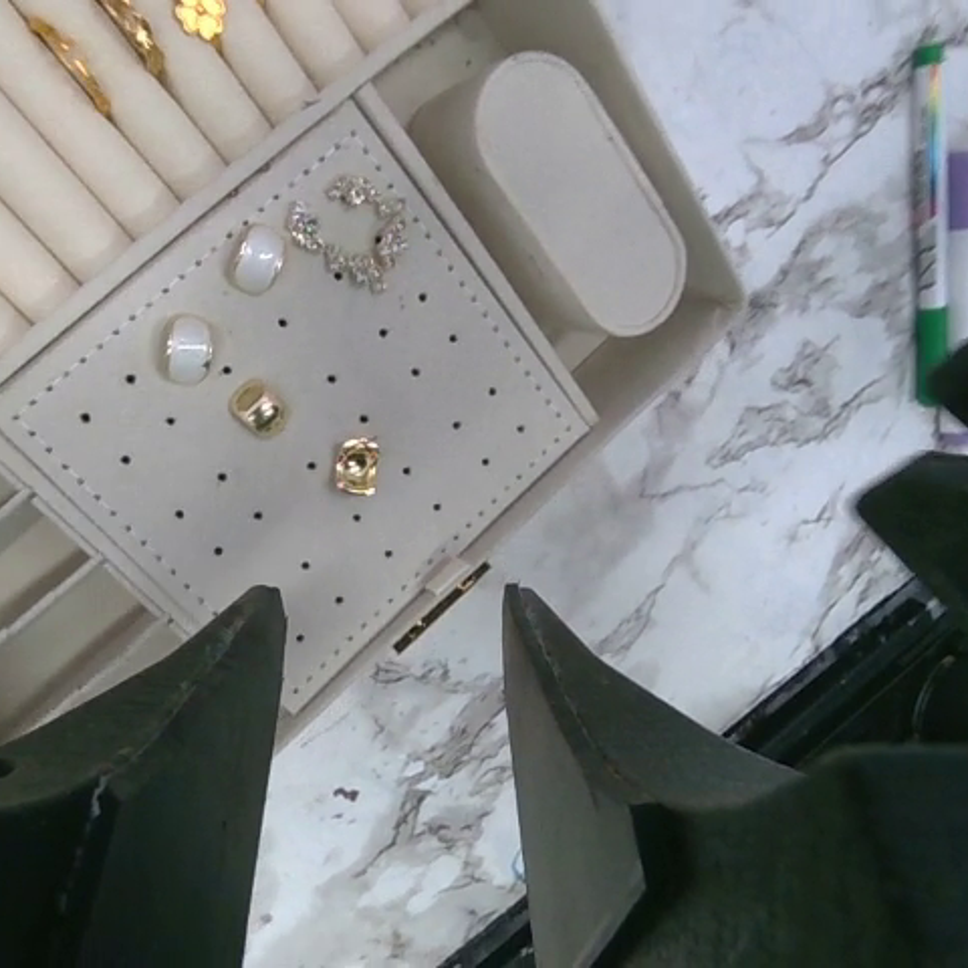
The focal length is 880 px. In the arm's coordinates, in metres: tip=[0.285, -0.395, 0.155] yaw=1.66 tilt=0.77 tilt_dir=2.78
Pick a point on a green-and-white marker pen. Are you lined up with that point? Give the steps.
Green-and-white marker pen: pixel (932, 220)
Where the gripper would land, going straight down: (303, 533)
Error right in the picture: about 0.275 m
Error up in the picture: about 0.088 m
Picture right, in the arm's axes = (cos(yaw), sin(yaw)) = (cos(1.66), sin(1.66)) = (-0.089, 0.996)
Picture up, in the arm's axes = (-sin(yaw), cos(yaw)) = (-0.996, -0.089)
Move = error right * picture right + error up * picture up = 0.275 * (-0.089, 0.996) + 0.088 * (-0.996, -0.089) = (-0.112, 0.266) m
Goal = tip + move = (0.285, -0.395) + (-0.112, 0.266) = (0.173, -0.129) m
Length of the move = sqrt((-0.112)^2 + 0.266^2) = 0.289 m
Lined up (within 0.02 m)? 0.289 >= 0.02, so no
